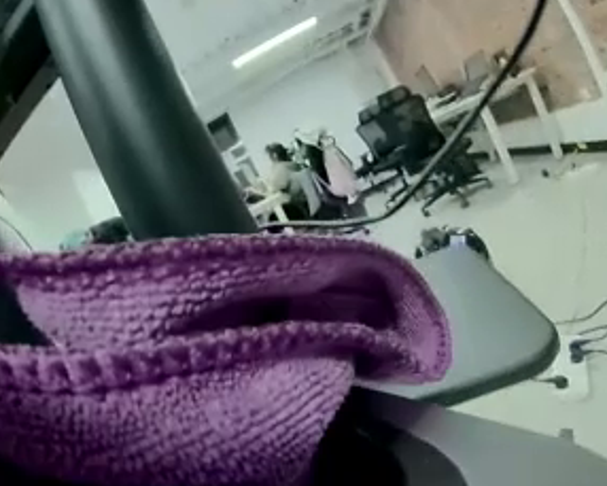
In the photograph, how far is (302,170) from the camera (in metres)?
2.703

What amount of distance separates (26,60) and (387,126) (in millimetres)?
3050

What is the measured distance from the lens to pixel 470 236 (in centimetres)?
108.7

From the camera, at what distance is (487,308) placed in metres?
0.209

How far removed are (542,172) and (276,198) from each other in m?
2.087

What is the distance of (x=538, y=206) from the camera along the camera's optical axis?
1687 millimetres

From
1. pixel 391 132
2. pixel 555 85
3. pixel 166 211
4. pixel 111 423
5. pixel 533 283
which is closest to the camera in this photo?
pixel 111 423

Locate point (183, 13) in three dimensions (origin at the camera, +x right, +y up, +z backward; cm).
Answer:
(-115.3, 227.1, -256.5)

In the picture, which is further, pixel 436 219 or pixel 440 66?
pixel 440 66

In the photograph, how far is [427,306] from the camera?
0.328ft

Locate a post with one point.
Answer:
(96, 58)

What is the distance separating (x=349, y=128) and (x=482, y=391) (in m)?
4.519

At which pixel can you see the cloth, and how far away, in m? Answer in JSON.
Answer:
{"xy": [160, 376], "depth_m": 0.057}

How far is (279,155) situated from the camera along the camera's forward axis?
111.19 inches

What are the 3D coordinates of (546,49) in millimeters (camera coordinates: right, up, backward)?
(1887, 1416, -1896)

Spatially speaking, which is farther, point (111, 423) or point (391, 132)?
point (391, 132)

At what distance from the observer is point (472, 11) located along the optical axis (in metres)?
2.346

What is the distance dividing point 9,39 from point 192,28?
3547 mm

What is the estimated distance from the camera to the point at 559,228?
4.437 feet
